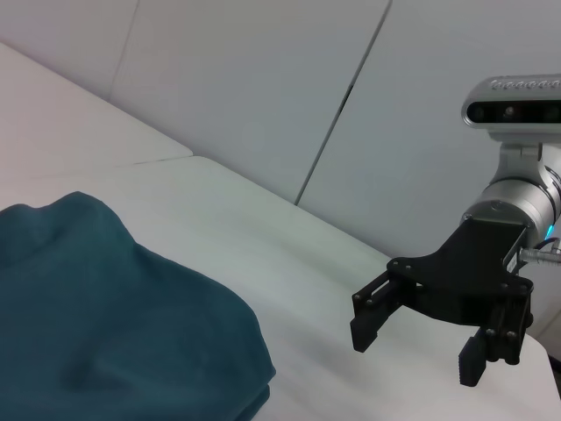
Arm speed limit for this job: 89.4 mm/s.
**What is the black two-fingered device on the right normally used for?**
It is a gripper, used for grasping and moving objects.

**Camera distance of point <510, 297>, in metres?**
about 0.334 m

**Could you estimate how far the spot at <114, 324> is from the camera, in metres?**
about 0.388 m

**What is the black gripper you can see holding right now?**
It isn't holding anything; its fingers are open and empty.

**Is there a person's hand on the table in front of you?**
No, there isn't.

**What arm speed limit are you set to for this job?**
The arm speed limit is 89.4 mm/s.

